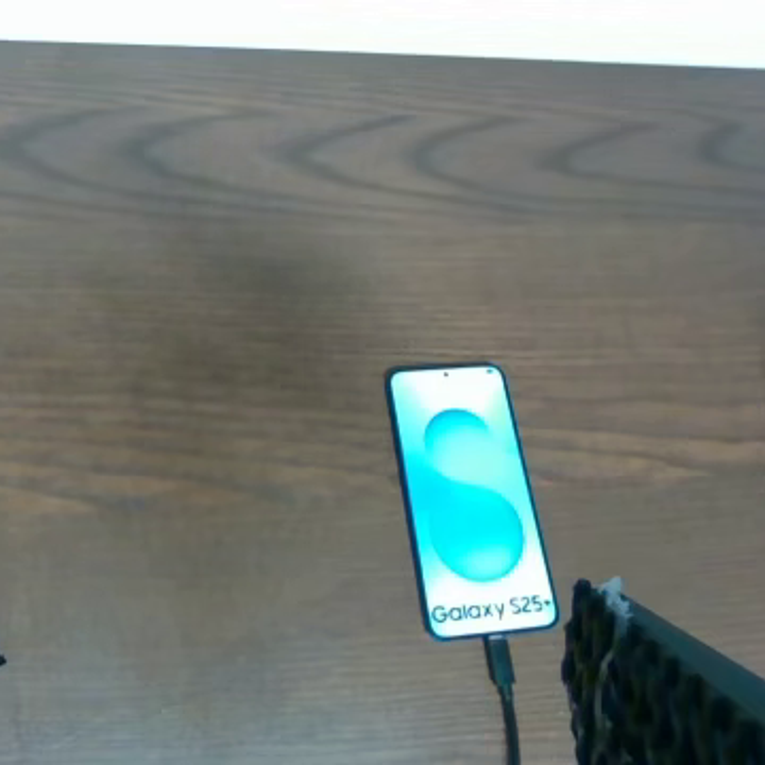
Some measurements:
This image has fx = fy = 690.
Operator: How far away from the fingertips is the phone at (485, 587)? Spell it out.
Robot: Thirty-one centimetres
